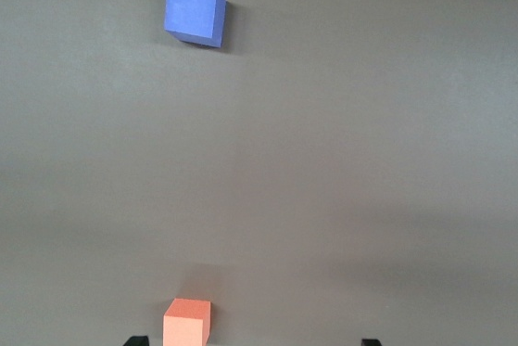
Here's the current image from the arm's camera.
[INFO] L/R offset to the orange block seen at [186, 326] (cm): 13 to the left
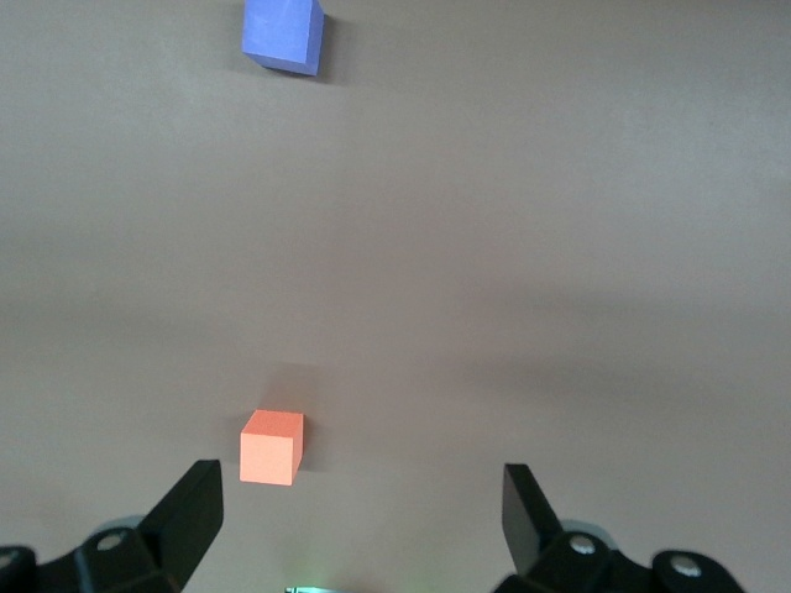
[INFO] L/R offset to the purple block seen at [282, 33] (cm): 9 to the left
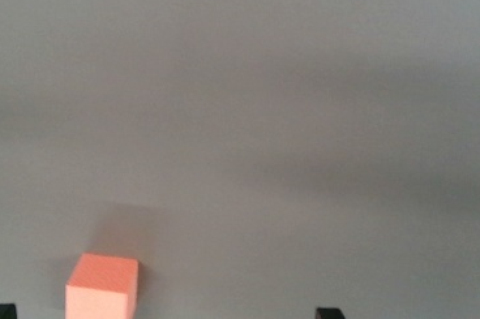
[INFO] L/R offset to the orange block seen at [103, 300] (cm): 9 to the left
